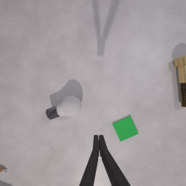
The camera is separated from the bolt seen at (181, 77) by 0.23 metres.
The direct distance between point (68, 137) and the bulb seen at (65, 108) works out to 0.09 metres.
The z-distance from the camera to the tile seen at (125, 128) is 0.26 metres.
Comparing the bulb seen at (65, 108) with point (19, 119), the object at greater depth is point (19, 119).
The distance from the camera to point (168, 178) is 0.26 metres.
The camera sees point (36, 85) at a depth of 0.27 metres.
